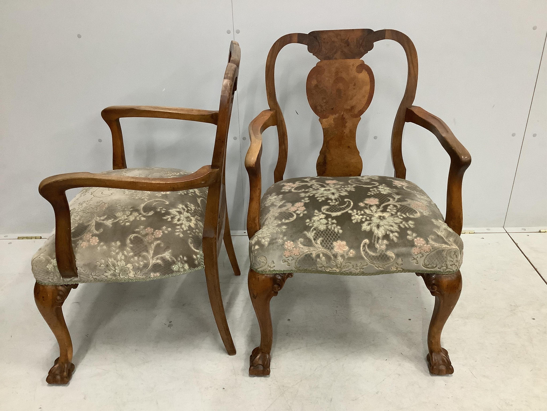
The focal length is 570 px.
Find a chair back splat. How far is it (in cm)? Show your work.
Position in the image: (341, 95)
Endpoints: (333, 175), (348, 29)
Size in pixels = sqrt((348 - 333)^2 + (175 - 29)^2) = 147 px
Real size ≈ 46.0 cm
Depth = focal length * real size / size in pixels = 570 * 46.0 / 147 = 178.4 cm
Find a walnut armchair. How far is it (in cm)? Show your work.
Position in the image: (346, 196)
Endpoints: (330, 32), (431, 371)
Size in pixels = sqrt((431 - 330)^2 + (371 - 32)^2) = 354 px
Real size ≈ 96.7 cm
Depth = focal length * real size / size in pixels = 570 * 96.7 / 354 = 155.7 cm
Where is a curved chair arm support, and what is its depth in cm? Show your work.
Position in the image: (110, 182)
Endpoints: (56, 218), (217, 169)
Size in pixels = sqrt((217 - 56)^2 + (218 - 169)^2) = 168 px
Real size ≈ 42.1 cm
Depth = focal length * real size / size in pixels = 570 * 42.1 / 168 = 142.8 cm
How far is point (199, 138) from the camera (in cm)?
212.8
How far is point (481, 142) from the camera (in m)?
2.137
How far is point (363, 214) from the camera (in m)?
1.532
